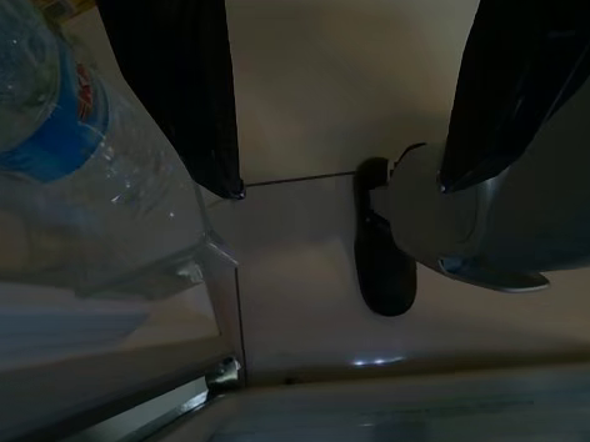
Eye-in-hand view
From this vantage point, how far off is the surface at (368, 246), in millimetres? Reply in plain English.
Seen from the camera, the surface at (368, 246) lies at a depth of 563 mm.
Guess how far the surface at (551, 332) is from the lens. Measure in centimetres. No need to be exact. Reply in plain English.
From the lens, the surface at (551, 332) is about 57 cm away.
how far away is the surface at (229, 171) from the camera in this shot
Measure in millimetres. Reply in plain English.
The range from the camera to the surface at (229, 171) is 97 mm.
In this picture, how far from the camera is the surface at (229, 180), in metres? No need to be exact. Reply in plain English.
The surface at (229, 180) is at a depth of 0.10 m.
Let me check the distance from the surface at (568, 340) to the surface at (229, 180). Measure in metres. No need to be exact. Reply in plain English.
The real-world distance between the surface at (568, 340) and the surface at (229, 180) is approximately 0.59 m.
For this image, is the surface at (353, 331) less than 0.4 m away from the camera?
No
